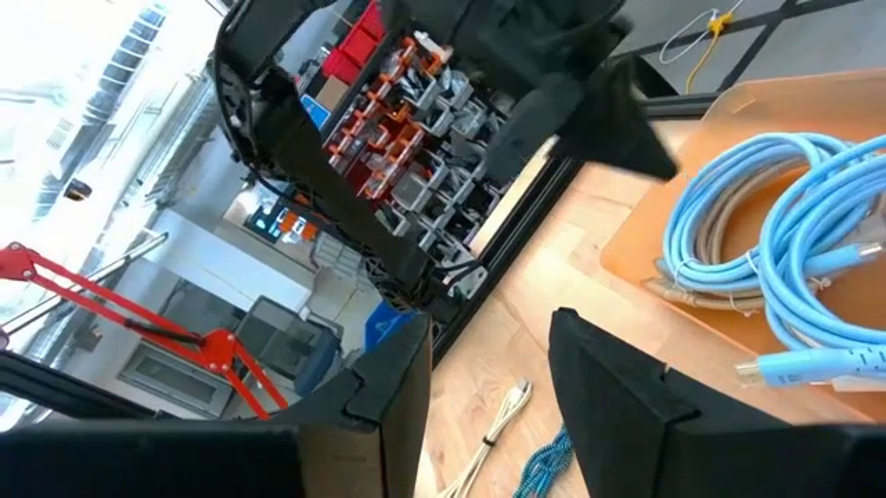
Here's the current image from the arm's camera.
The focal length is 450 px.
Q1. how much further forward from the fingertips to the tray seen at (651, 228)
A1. 13.4 in

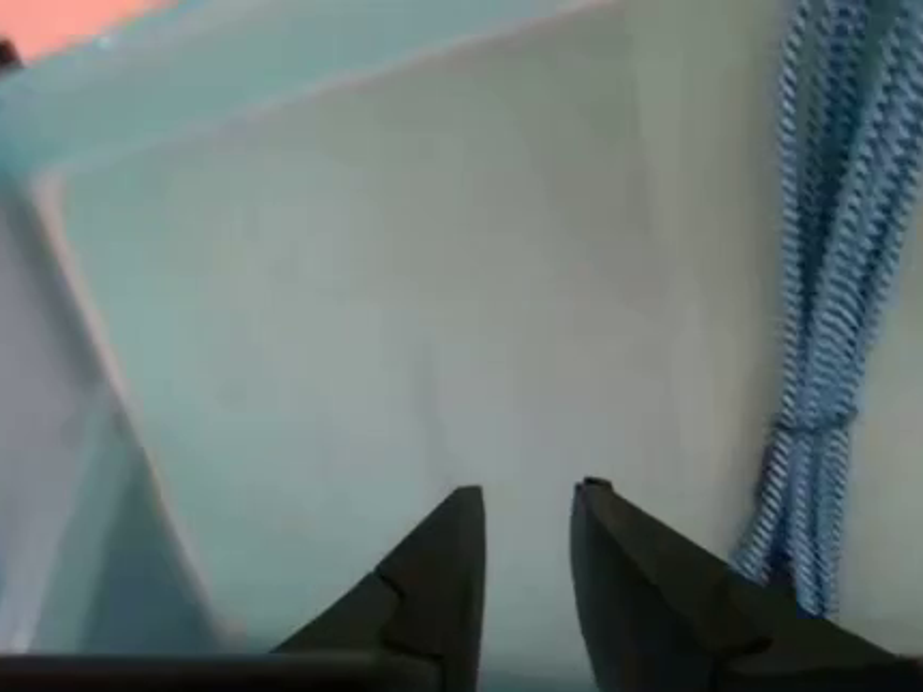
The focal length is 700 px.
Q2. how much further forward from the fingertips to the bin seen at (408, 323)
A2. 3.2 in

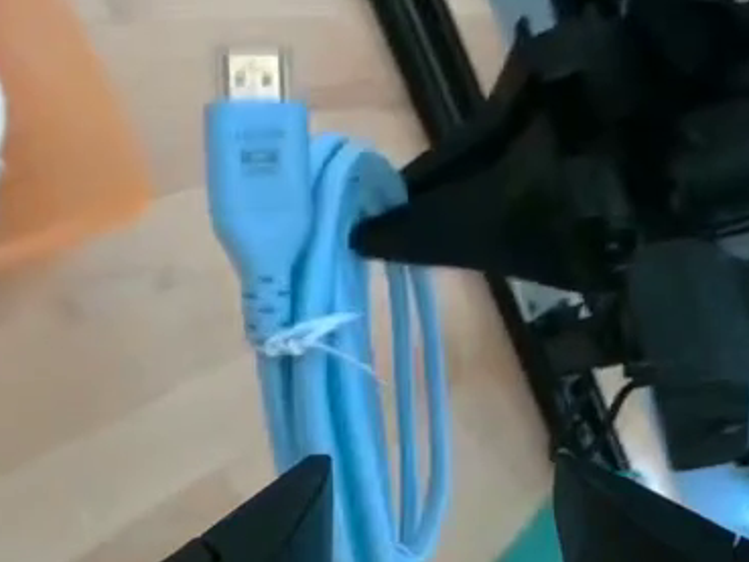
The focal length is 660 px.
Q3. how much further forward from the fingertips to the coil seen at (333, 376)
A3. 1.2 in

